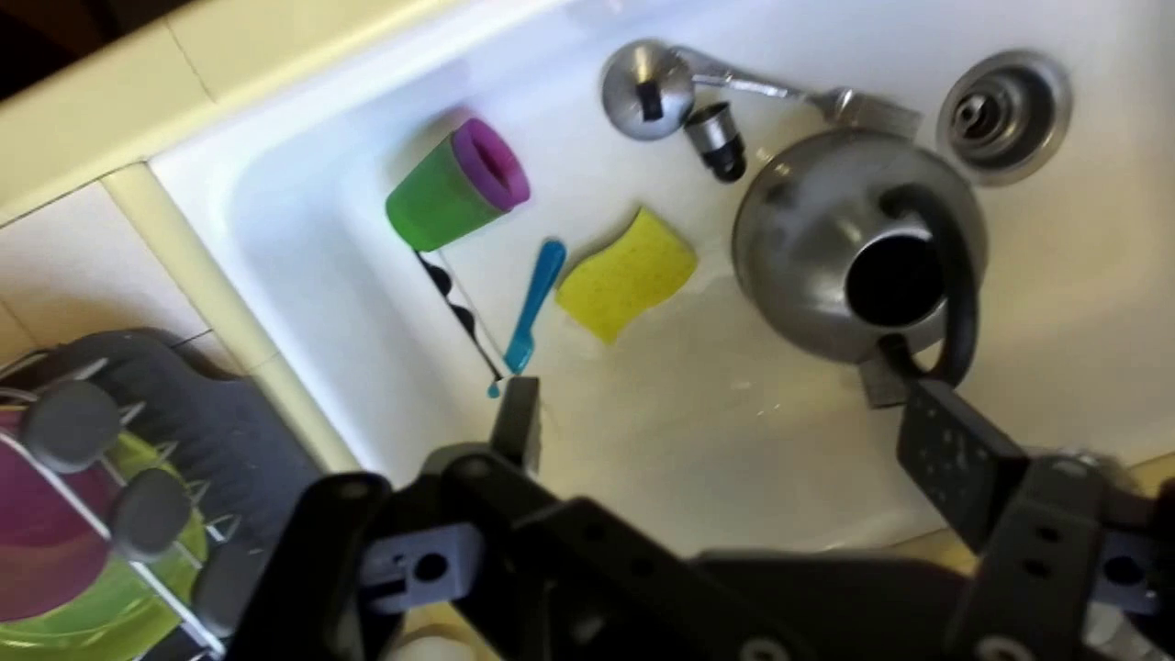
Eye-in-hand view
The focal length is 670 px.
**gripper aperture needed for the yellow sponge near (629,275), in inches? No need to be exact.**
Somewhere near 3 in.

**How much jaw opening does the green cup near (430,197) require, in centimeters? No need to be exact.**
6 cm, roughly.

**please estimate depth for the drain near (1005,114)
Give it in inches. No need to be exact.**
22 in or so.

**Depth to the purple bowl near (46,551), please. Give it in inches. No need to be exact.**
The camera is 16 in from the purple bowl near (46,551).

